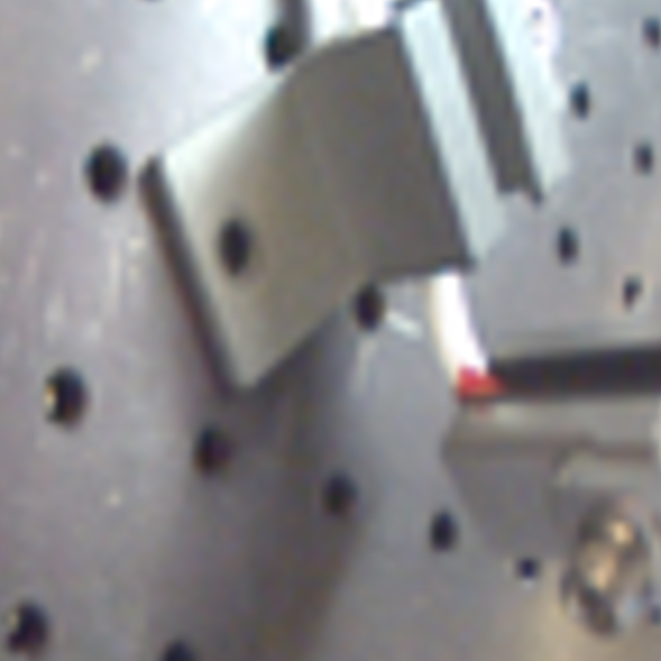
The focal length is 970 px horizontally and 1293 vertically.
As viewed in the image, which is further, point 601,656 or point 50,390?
point 601,656

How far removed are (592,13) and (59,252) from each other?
129 millimetres

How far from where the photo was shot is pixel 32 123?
12.7 cm

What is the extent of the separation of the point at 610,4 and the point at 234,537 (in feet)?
0.423

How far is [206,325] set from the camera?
141 mm

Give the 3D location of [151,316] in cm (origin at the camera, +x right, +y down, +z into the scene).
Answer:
(-2.6, -0.2, 13.8)

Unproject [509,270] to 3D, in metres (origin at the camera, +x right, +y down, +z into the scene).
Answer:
(0.035, -0.009, 0.186)

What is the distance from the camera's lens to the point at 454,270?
0.139 m

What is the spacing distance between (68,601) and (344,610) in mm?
49

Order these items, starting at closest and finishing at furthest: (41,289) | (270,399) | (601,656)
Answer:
1. (41,289)
2. (270,399)
3. (601,656)

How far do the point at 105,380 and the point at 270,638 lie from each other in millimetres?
42

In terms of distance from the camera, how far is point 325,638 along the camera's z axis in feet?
0.511

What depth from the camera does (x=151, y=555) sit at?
0.448 ft

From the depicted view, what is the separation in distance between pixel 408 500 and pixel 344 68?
5.9 cm

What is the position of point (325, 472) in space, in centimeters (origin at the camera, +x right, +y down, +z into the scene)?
(-0.1, 1.7, 15.6)

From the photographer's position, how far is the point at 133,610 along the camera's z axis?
0.134 m

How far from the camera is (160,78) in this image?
139 millimetres

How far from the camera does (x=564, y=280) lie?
0.643 feet

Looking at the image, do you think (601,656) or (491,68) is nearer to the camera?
(491,68)

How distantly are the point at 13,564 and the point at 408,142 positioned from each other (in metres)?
0.070

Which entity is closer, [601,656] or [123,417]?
[123,417]

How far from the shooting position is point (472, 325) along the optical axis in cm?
17.9

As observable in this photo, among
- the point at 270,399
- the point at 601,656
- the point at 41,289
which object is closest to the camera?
the point at 41,289
